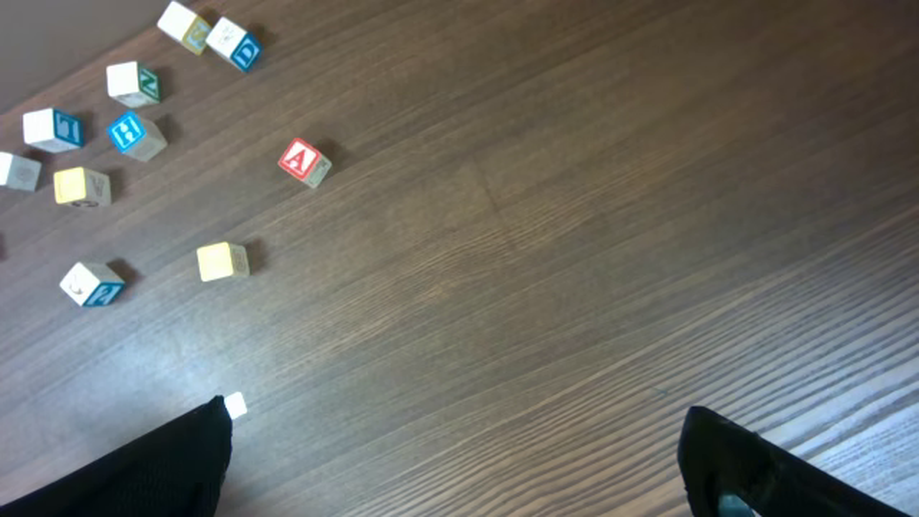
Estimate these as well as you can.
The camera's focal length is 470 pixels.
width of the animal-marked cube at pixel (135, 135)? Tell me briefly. In reality, the animal-marked cube at pixel (135, 135) is 1.5in wide.
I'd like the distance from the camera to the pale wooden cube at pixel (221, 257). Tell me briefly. Looking through the camera, the pale wooden cube at pixel (221, 257) is about 16.2in away.
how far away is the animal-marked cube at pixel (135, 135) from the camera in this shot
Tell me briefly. The camera sees the animal-marked cube at pixel (135, 135) at a depth of 16.9in.
